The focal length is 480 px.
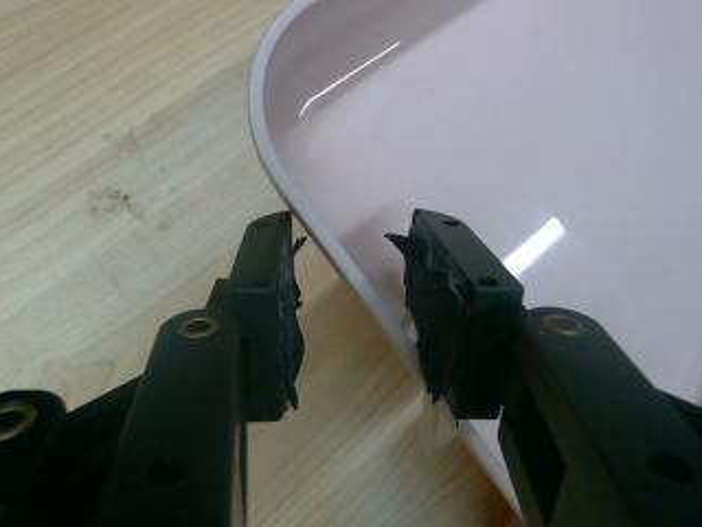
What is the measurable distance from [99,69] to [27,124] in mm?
41

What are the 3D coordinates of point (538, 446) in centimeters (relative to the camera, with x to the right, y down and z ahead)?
(2.8, 2.8, 7.4)

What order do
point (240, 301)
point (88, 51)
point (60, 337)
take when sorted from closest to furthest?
point (240, 301) < point (60, 337) < point (88, 51)

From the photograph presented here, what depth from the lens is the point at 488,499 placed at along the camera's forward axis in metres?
0.218

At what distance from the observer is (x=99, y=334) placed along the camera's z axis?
195mm

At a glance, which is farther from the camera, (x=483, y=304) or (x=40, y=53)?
(x=40, y=53)

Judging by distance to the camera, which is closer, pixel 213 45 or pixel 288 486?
pixel 288 486

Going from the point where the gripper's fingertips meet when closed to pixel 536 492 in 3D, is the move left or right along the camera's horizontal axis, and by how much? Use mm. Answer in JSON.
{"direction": "right", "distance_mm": 25}

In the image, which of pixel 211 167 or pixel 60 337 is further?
pixel 211 167

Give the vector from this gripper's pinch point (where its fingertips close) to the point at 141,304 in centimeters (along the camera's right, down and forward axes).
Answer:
(-9.4, 1.1, 8.7)

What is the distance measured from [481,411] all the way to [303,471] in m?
0.137

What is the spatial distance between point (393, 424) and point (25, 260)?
17.6 cm

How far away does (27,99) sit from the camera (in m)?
0.204

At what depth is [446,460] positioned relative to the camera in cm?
21.6

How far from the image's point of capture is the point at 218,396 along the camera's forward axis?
61 mm

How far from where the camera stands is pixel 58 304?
0.193 meters

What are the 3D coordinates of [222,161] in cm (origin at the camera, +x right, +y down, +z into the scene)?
(-6.0, -4.8, 21.8)

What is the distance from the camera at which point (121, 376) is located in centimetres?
19.4

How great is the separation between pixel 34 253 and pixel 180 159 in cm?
7.5

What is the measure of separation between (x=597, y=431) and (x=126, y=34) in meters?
0.247

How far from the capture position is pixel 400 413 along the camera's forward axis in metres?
0.216

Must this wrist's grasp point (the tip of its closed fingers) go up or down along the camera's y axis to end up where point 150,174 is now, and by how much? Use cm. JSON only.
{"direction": "up", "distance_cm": 4.7}

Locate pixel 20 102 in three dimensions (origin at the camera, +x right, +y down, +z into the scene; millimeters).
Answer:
(-149, -73, 203)

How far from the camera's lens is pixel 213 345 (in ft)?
0.230

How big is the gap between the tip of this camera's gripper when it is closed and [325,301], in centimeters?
10.6

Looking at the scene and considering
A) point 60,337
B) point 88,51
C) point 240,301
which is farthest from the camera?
point 88,51

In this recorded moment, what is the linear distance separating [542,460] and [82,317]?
7.40 inches
